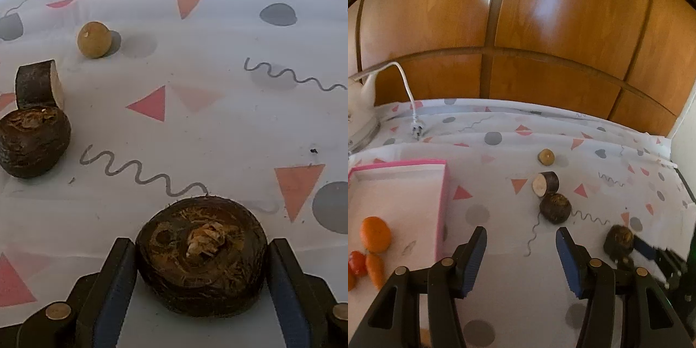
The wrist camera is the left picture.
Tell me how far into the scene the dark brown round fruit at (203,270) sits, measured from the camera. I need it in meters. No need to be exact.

0.10

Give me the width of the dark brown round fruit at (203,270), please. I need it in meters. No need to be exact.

0.04

